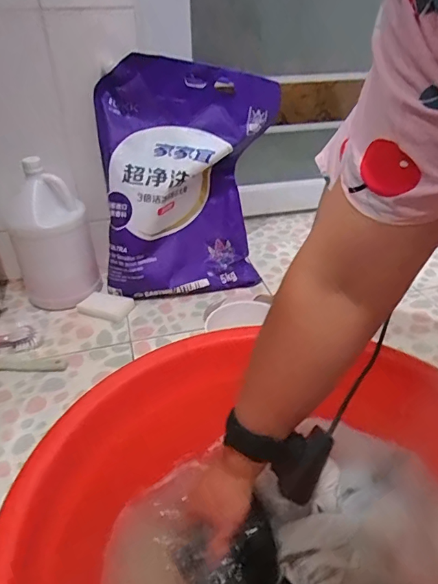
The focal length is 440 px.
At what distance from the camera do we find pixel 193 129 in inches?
35.60

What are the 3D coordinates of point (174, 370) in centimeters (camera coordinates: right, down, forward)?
(-5.3, 9.5, 52.7)

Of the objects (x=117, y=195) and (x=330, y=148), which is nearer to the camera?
(x=330, y=148)

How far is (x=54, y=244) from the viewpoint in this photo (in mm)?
869

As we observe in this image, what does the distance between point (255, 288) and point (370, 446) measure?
52.6 cm

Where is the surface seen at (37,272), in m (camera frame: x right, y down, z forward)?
(-0.387, -0.042, 0.933)

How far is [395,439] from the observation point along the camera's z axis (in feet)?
1.65

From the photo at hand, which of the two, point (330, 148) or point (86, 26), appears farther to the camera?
point (86, 26)

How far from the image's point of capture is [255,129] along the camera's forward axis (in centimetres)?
91.6

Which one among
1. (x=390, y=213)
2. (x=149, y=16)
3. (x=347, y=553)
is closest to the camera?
(x=390, y=213)

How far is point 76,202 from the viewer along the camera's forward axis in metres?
0.93

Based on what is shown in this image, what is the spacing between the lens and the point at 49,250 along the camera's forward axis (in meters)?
0.87

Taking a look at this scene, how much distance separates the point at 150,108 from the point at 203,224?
26.3 cm

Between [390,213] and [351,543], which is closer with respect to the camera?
[390,213]

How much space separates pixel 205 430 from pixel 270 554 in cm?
15.4

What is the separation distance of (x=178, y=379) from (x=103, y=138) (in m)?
0.57

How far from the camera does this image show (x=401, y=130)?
0.26m

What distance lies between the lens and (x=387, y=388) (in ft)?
1.75

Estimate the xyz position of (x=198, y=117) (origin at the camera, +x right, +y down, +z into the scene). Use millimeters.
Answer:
(-42, -358, 896)

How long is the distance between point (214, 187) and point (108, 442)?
656mm

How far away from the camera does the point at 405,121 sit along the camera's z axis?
0.25 meters

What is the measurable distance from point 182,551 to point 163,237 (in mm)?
638

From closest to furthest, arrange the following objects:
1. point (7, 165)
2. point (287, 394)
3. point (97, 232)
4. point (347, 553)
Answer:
point (287, 394)
point (347, 553)
point (7, 165)
point (97, 232)
